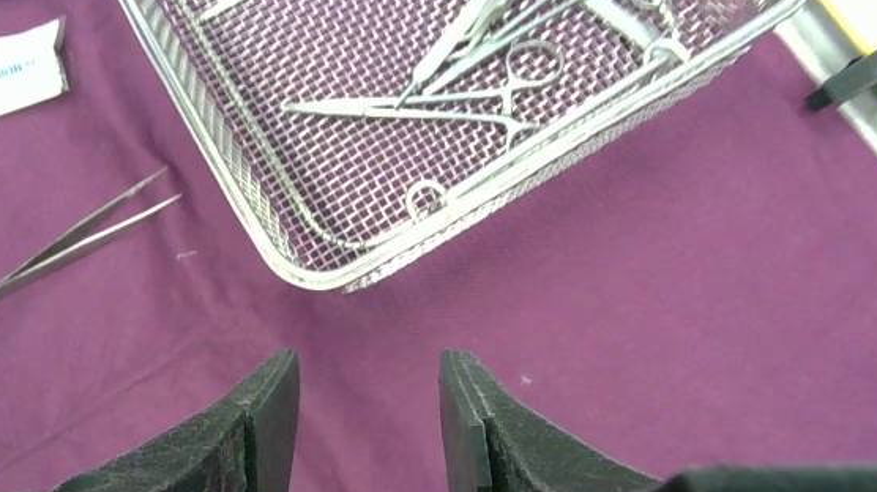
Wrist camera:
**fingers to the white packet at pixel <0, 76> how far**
Approximately 11.9 inches

